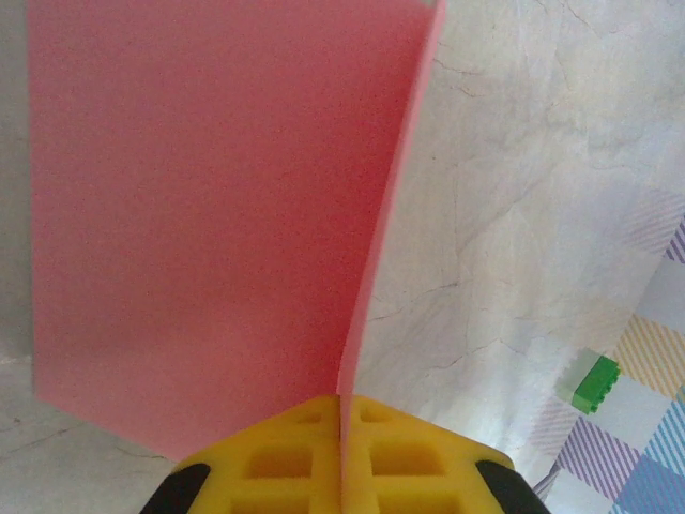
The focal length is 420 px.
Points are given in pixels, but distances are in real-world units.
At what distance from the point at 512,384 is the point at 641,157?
189mm

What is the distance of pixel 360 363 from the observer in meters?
0.161

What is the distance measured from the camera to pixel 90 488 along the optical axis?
0.104 m

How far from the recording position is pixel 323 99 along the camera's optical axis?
0.334 feet

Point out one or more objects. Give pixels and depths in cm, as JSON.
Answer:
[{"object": "green block", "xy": [594, 382], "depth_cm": 47.9}]

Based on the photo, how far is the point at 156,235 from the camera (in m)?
0.088

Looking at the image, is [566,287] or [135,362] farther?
[566,287]

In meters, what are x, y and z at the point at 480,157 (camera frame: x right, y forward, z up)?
(0.055, 0.160, 0.038)

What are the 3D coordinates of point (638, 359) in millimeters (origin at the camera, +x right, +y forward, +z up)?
(425, 585, -142)

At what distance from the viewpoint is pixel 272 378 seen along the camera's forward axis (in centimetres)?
12.8

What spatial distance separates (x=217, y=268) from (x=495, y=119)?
11.8 centimetres

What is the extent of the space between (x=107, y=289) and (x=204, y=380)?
0.127ft

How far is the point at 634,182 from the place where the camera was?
31.2cm

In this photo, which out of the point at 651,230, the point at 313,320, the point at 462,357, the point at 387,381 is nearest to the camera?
the point at 313,320

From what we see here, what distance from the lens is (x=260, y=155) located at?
97mm

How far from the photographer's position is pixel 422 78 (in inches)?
4.86

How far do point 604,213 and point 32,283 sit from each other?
326 millimetres

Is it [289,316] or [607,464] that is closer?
[289,316]
